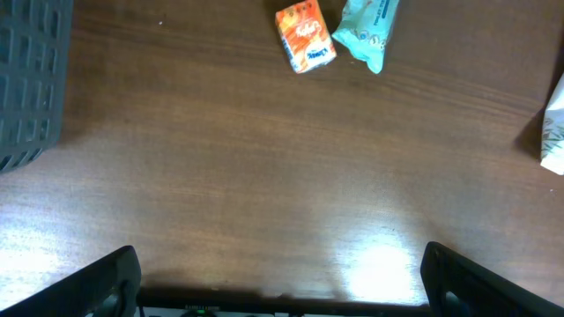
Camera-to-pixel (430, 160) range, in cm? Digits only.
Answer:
42.0
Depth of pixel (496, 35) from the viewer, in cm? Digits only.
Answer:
41.1
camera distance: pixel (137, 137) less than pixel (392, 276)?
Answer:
Yes.
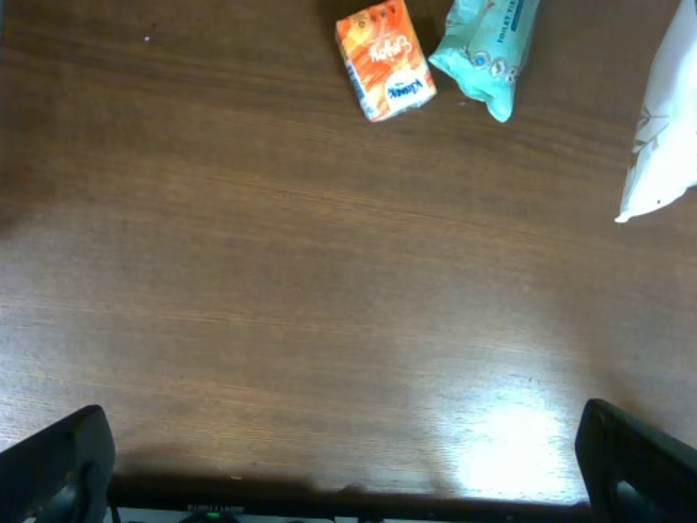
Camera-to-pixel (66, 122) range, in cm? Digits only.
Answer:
34.2
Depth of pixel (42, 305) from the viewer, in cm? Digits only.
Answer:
35.4
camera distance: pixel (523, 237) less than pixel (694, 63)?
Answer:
No.
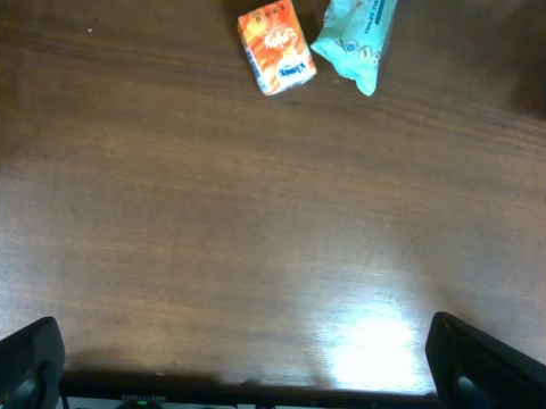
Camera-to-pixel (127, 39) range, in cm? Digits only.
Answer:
34.1
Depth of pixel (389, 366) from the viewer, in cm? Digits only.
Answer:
44.7
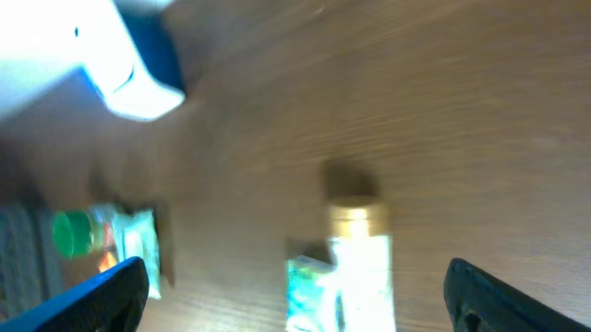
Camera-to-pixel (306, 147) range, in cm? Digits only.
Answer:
30.4
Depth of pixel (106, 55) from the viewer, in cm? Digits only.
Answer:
34.9
